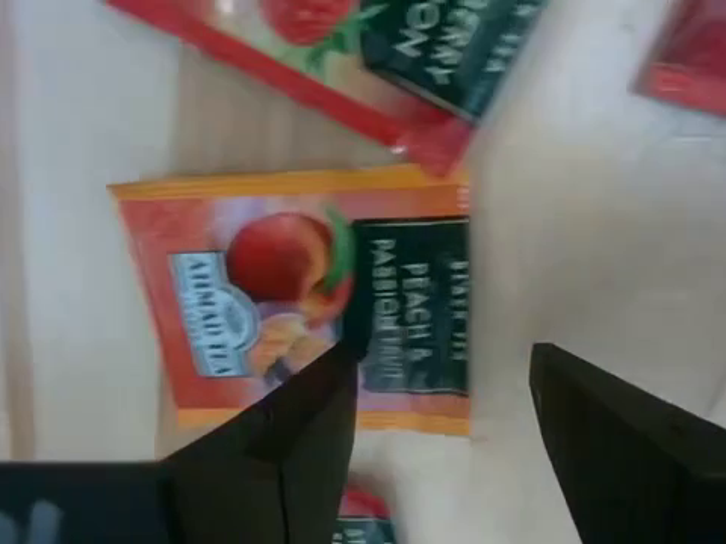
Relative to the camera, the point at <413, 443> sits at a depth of 12cm.
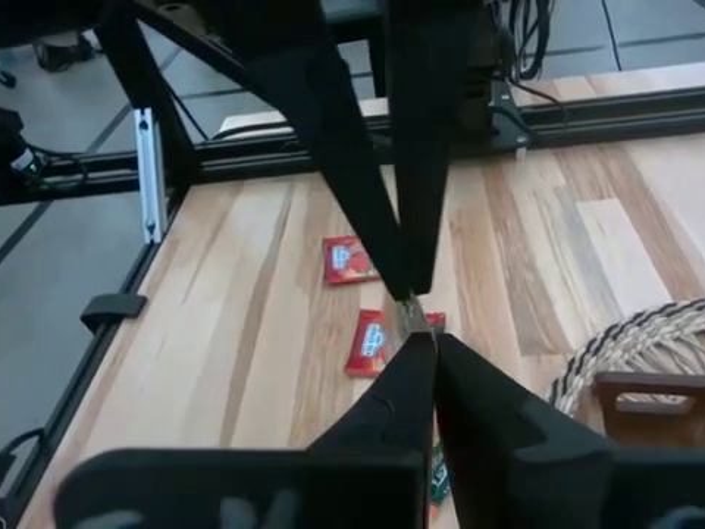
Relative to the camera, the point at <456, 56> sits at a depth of 8cm.
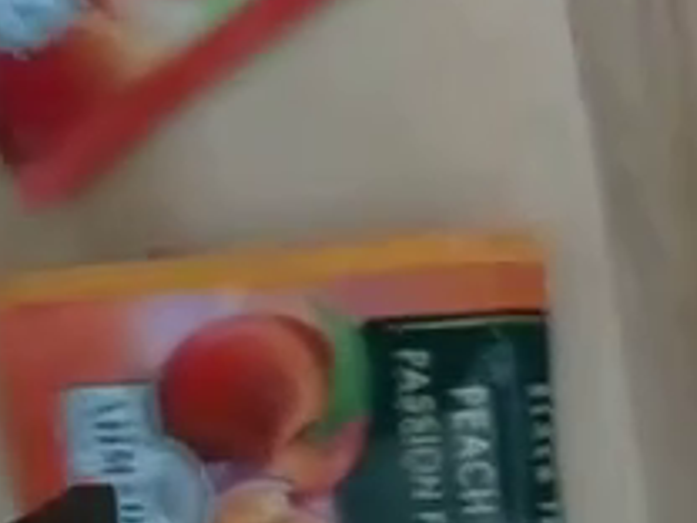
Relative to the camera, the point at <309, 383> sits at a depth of 14cm.
